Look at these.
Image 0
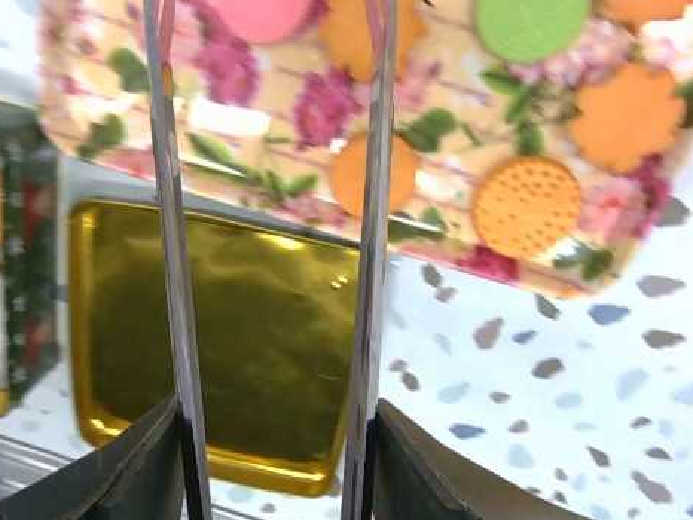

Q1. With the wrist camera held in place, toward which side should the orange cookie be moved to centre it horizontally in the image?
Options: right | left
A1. left

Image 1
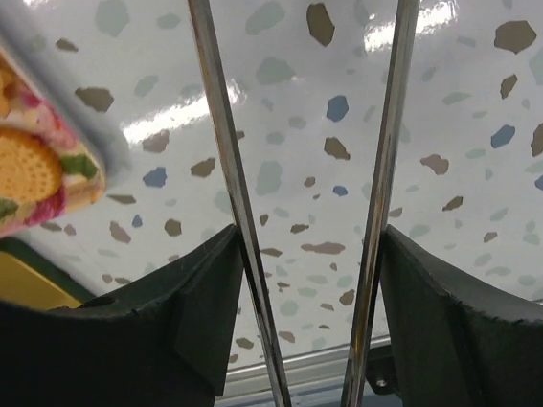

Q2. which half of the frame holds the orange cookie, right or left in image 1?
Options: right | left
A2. left

